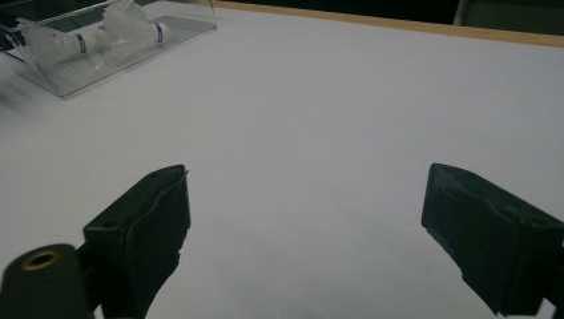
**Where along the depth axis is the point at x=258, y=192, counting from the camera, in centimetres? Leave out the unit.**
19.9

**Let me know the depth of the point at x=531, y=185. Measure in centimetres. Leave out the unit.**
18.6

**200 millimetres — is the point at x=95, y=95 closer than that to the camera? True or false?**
False.

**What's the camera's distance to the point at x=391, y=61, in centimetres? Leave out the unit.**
32.8

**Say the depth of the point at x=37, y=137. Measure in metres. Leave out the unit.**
0.272

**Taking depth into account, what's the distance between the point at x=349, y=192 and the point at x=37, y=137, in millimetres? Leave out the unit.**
290

